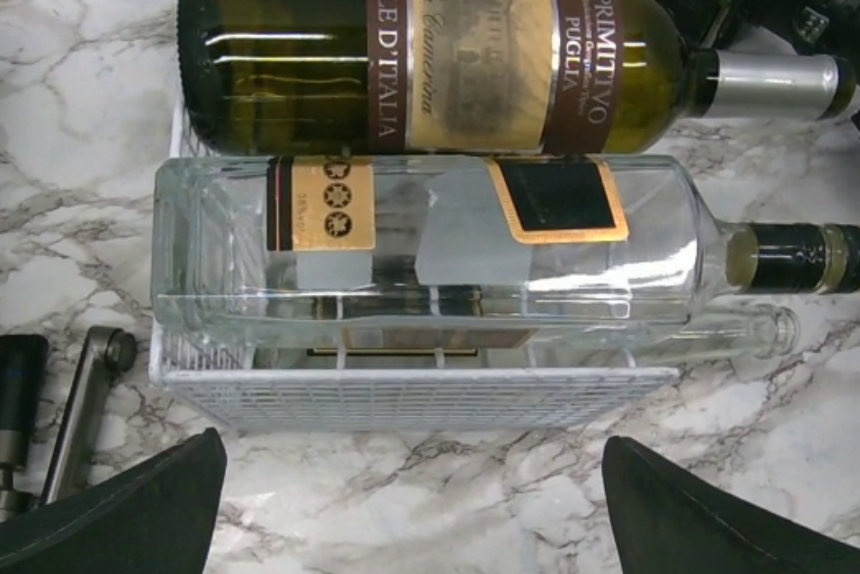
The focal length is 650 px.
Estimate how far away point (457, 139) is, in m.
0.265
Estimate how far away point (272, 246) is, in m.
0.219
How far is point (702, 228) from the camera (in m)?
0.237
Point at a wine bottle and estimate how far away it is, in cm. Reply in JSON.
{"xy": [310, 63], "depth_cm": 24.4}
